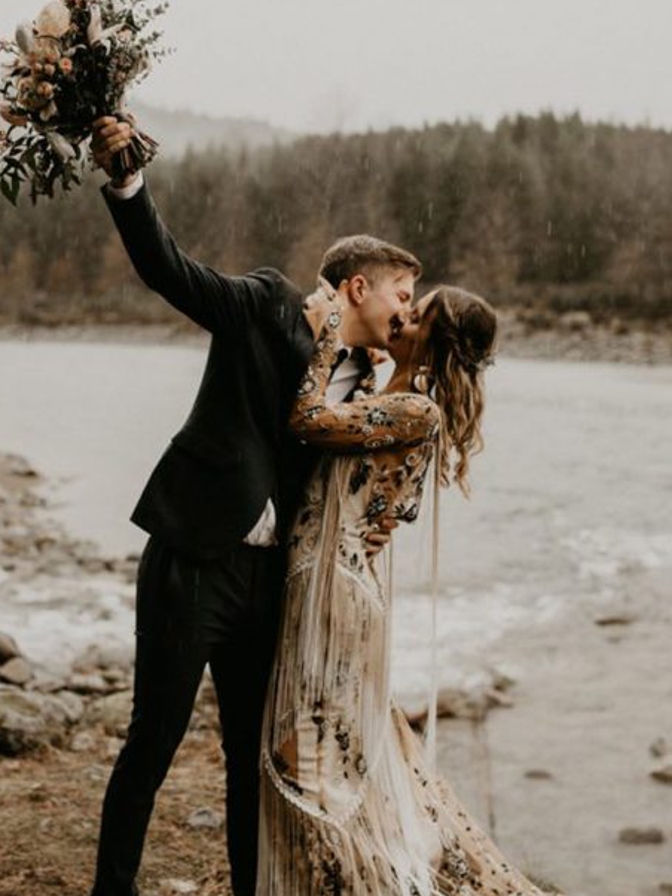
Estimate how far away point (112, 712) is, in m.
6.617
